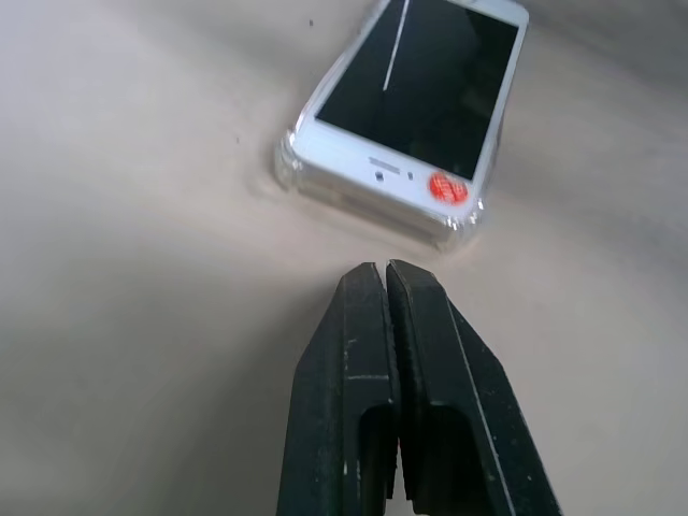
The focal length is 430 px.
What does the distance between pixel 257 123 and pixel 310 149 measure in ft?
0.082

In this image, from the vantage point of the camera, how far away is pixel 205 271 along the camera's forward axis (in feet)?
0.337

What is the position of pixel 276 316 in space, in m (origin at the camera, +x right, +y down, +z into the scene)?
(-0.016, 0.014, 0.101)

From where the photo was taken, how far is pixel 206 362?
0.298ft

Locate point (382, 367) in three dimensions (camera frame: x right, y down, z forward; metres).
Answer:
(0.005, 0.015, 0.061)

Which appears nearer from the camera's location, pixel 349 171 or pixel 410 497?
pixel 410 497

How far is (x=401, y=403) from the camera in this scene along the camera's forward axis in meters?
0.063

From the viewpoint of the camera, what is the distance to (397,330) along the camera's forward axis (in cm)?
7.1

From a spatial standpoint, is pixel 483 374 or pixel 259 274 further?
pixel 259 274

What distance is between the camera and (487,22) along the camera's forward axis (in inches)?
6.20

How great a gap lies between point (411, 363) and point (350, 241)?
0.188ft

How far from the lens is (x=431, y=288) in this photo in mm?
77

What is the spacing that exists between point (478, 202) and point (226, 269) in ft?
0.231

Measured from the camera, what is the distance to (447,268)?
0.384 feet

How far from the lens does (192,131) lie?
0.121m

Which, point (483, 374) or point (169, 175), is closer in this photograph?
point (483, 374)
